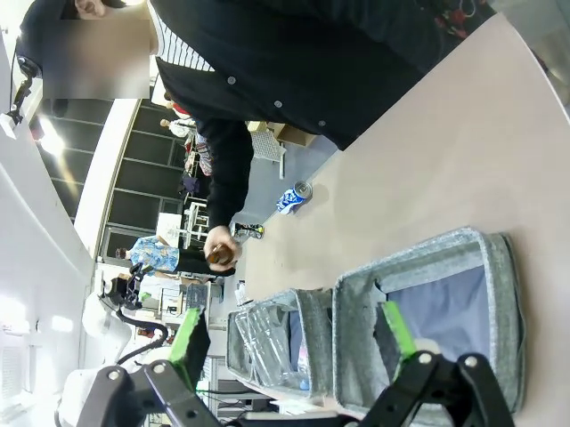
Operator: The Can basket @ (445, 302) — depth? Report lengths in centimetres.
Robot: 39.0
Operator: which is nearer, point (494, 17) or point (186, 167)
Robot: point (494, 17)
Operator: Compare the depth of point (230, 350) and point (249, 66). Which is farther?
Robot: point (230, 350)
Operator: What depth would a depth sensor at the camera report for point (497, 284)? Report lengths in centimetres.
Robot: 26.3
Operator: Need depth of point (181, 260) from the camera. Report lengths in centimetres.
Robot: 453.6
